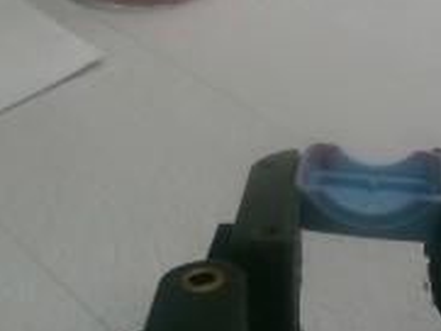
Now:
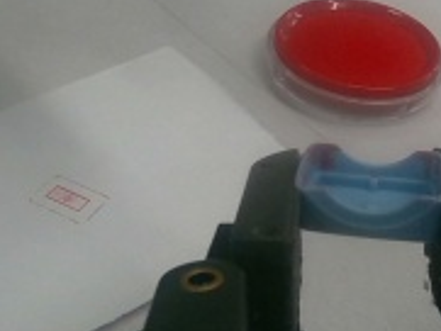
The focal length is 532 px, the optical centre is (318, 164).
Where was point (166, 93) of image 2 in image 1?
out of view
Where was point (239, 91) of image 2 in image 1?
out of view
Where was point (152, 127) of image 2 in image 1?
out of view
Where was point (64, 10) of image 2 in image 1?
out of view
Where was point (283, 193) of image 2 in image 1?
on the gripper
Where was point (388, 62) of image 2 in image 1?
out of view
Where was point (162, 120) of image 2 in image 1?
out of view
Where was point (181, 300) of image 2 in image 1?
on the gripper
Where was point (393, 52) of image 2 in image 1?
out of view
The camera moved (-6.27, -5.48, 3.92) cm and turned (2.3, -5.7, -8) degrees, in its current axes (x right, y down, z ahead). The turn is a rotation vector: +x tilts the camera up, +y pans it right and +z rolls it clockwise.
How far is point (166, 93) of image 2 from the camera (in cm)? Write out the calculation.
Match in image 1: out of view, so can't triangulate
Estimated depth ≈ 21.5 cm
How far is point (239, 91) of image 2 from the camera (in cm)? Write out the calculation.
Match in image 1: out of view, so can't triangulate
Estimated depth ≈ 22.4 cm
